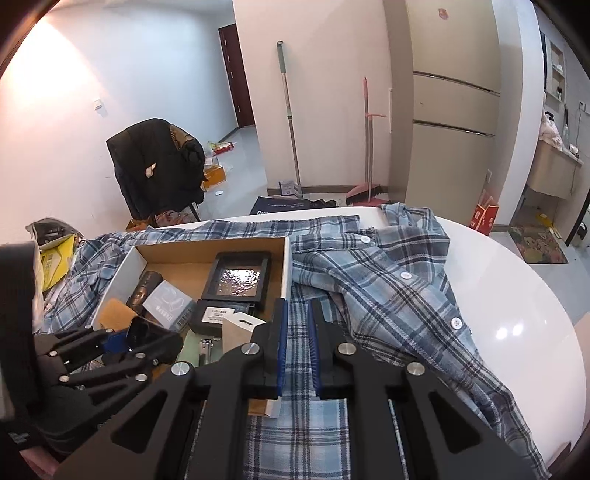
Depth to the shirt at (387, 280), please. I need it in mm. No need to be exact. Leave out the unit. 222
How much distance separates the camera from the spot at (235, 159)? I need it in mm. No need to be exact. Leave out the unit. 2641
Next: the spot at (323, 428) or the spot at (432, 274), which is closer to the camera? spot at (323, 428)
Camera-to-spot at (147, 347) range? I need it in mm. No need to be exact. Leave out the unit. 128
Which sits further from the lens, the spot at (405, 168) or the spot at (228, 169)? spot at (228, 169)
